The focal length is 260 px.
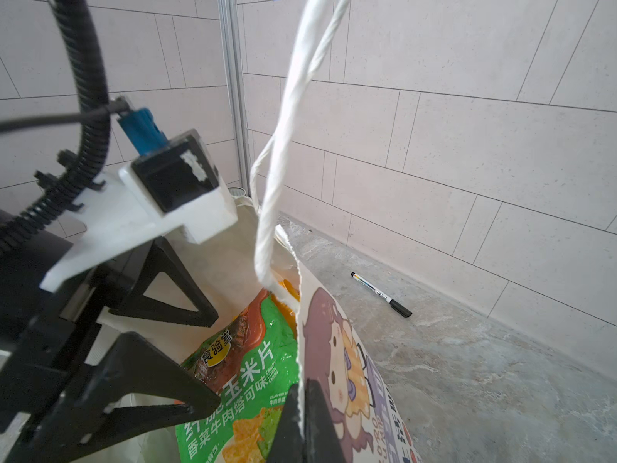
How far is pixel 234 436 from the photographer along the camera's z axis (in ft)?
0.50

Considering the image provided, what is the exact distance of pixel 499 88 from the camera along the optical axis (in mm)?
393

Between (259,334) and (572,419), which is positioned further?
(572,419)

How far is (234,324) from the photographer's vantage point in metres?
0.21

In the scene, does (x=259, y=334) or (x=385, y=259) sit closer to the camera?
(x=259, y=334)

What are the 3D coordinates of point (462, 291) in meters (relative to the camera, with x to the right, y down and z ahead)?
(0.311, 0.115, 0.523)

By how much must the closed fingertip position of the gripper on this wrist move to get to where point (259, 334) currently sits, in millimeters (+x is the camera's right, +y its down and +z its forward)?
(-34, 16, 99)

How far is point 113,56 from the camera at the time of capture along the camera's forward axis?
1.825 feet

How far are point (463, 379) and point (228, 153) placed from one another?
2.558 feet

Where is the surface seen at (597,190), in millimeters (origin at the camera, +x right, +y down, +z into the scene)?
(386, -51, 359)

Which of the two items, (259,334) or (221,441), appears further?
(259,334)

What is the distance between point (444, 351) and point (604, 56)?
0.41 m

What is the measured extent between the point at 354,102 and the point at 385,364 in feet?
1.53

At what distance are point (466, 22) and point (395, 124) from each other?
6.18 inches

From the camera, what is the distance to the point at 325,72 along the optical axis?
0.57 meters

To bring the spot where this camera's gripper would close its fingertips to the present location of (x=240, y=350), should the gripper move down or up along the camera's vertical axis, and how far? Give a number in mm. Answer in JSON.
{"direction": "down", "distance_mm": 29}

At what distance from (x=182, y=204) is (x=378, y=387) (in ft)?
0.45

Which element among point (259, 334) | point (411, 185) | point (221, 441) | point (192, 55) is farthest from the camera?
point (192, 55)

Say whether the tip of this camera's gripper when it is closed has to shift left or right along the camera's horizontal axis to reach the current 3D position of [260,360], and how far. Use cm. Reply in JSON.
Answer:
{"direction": "left", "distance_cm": 3.1}

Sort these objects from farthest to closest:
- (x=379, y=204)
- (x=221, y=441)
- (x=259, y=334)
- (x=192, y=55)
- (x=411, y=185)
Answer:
(x=192, y=55) → (x=379, y=204) → (x=411, y=185) → (x=259, y=334) → (x=221, y=441)

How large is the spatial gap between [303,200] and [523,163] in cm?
48.5

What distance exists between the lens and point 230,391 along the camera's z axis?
0.573ft

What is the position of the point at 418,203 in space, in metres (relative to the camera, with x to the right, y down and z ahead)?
(0.220, -0.050, 0.526)

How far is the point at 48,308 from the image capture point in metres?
0.11

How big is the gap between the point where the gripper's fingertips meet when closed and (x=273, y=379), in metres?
0.08

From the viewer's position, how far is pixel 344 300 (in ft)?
1.66

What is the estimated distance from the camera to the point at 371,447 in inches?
4.16
